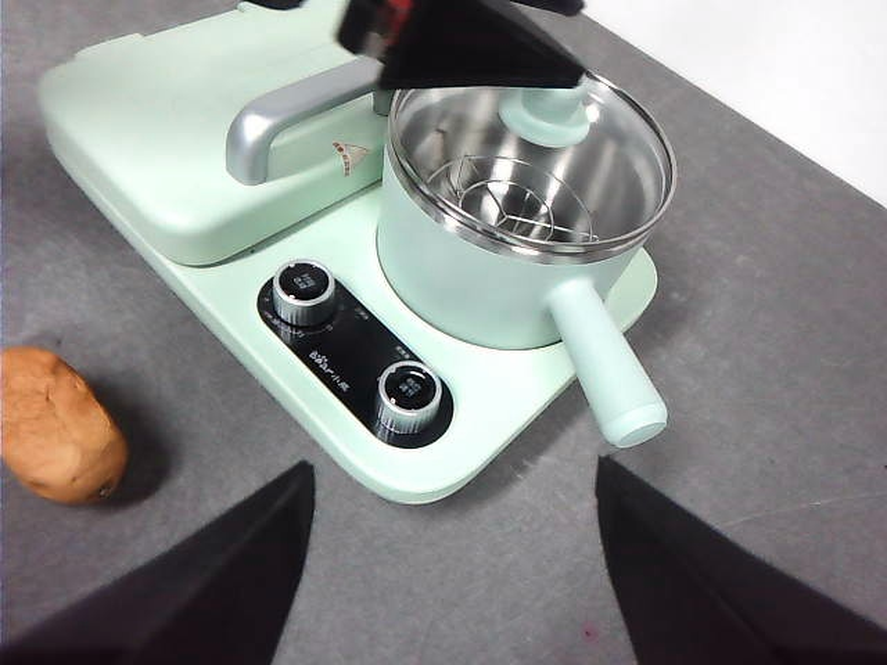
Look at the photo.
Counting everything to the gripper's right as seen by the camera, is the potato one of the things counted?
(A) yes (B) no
(B) no

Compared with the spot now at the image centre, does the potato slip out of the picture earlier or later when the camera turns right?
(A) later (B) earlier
(B) earlier

